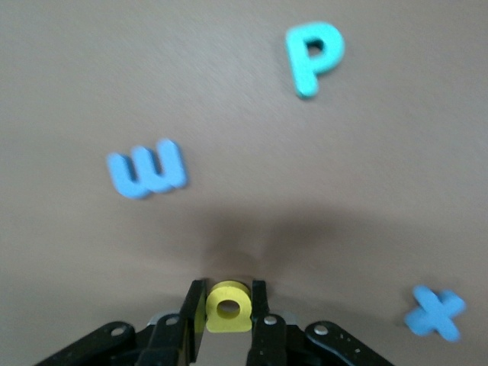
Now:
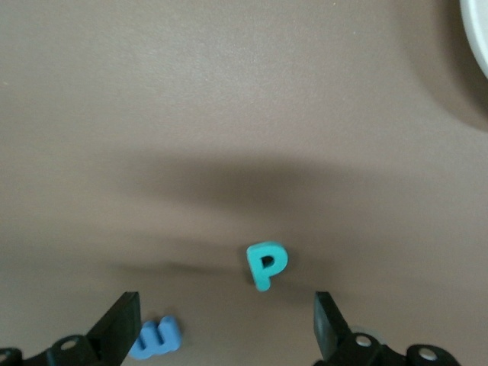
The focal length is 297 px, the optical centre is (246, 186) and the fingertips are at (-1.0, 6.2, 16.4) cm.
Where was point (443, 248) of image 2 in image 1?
out of view
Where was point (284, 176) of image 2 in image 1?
out of view
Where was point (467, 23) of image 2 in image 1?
out of view
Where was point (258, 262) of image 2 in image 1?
[301, 48]
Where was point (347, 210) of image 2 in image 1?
out of view
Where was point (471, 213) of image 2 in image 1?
out of view
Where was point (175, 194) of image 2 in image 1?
out of view
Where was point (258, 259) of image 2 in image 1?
[300, 43]
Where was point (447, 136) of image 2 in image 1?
out of view
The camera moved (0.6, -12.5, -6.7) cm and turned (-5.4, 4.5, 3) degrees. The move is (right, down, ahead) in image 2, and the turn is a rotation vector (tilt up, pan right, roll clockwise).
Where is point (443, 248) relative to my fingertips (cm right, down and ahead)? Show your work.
Match in image 1: out of view, so can't triangulate
Estimated depth ≈ 20.6 cm
Right of the camera ≈ 13.9 cm
Down from the camera ≈ 4.4 cm
Offset = (right, down, depth) - fingertips = (13.9, 4.4, 20.6) - (-1.0, 6.2, 16.4) = (14.9, -1.8, 4.2) cm
Between the fingers? no
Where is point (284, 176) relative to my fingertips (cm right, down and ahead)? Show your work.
Match in image 1: out of view, so can't triangulate
Estimated depth ≈ 19.2 cm
Right of the camera = (x - centre x) × depth / focal length = (284 - 246) × 19.2 / 297 = 2.5 cm
Down from the camera = (y - centre y) × depth / focal length = (176 - 186) × 19.2 / 297 = -0.6 cm
Offset = (right, down, depth) - fingertips = (2.5, -0.6, 19.2) - (-1.0, 6.2, 16.4) = (3.5, -6.8, 2.8) cm
Between the fingers? no
